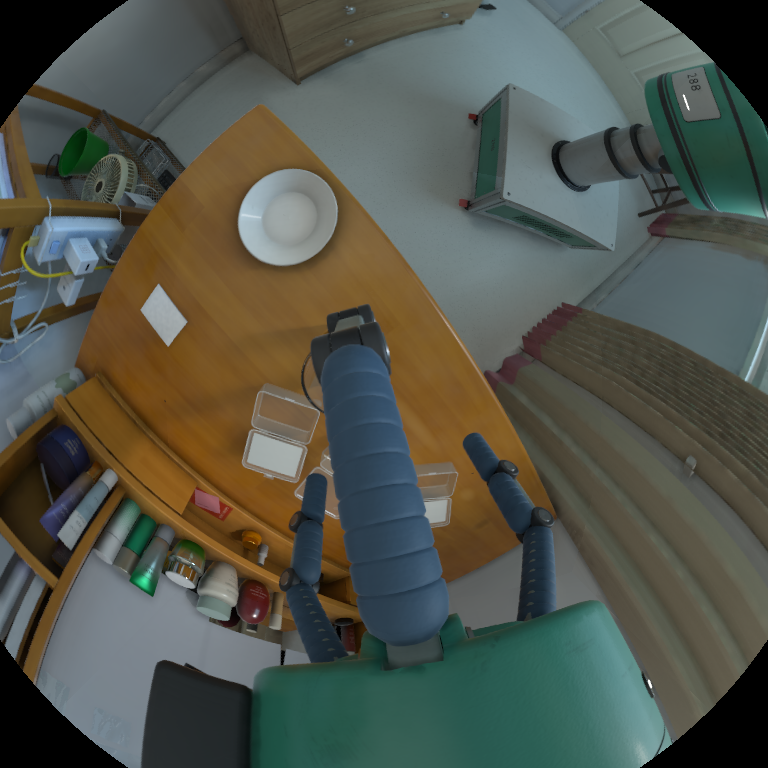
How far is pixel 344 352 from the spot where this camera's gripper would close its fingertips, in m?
0.119

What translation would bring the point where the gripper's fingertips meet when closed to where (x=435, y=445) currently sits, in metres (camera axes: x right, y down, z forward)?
(0.077, 0.065, 0.232)

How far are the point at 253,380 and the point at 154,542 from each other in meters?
0.292

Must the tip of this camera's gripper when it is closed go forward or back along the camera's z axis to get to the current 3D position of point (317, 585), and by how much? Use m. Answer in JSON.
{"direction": "back", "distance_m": 0.055}

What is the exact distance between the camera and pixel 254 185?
0.713 feet

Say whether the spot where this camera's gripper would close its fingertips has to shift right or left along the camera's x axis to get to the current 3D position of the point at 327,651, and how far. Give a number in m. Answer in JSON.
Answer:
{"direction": "left", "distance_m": 0.022}

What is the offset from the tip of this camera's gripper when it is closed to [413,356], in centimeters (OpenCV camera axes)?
(3.7, -6.1, 17.0)

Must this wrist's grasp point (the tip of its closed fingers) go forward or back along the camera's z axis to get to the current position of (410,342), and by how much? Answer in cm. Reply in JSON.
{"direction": "forward", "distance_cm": 16.2}

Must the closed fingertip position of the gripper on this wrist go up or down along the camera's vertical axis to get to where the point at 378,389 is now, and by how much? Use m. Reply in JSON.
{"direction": "up", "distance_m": 0.026}

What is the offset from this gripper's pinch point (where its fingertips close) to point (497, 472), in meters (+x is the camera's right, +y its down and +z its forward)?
(0.069, 0.026, -0.021)

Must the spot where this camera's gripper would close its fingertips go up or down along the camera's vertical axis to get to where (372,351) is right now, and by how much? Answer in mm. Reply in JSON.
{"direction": "up", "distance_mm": 34}

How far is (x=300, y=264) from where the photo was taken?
0.283 m

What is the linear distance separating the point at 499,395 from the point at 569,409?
32.8 centimetres

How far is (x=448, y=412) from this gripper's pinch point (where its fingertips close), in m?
0.230

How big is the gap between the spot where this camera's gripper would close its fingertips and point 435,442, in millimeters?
250

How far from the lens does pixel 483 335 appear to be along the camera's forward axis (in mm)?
1142

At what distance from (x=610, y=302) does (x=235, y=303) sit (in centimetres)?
146.2

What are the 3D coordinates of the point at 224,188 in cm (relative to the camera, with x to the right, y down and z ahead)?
(-18.6, -22.8, 23.0)

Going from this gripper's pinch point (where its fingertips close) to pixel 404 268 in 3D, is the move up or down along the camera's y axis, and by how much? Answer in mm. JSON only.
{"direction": "up", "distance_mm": 159}

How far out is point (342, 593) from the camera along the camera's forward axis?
0.492 metres
